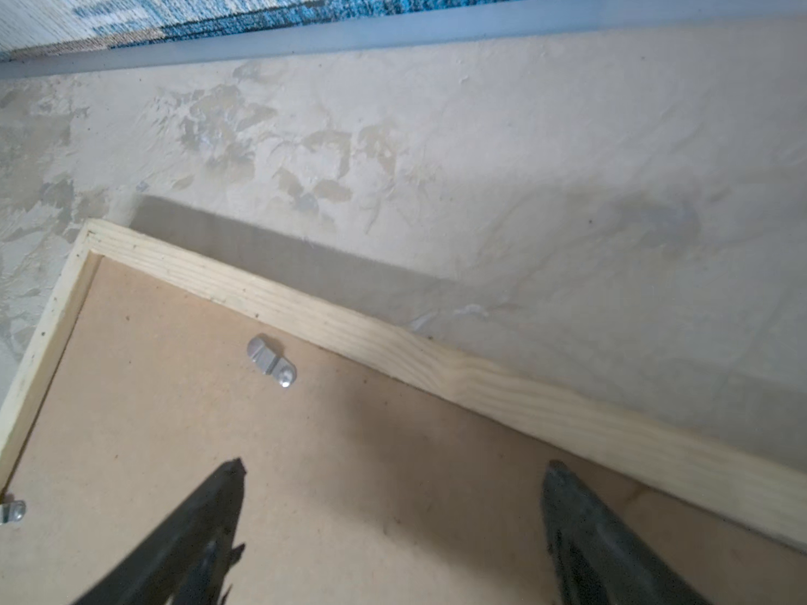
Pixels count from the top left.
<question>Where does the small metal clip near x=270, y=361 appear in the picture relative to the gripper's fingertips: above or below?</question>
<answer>Above.</answer>
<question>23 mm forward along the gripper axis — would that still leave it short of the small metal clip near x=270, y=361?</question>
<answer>Yes.</answer>
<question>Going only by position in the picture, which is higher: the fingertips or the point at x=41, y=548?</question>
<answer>The fingertips.</answer>
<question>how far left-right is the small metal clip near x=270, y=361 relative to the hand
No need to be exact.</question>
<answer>Left: 46 mm.</answer>
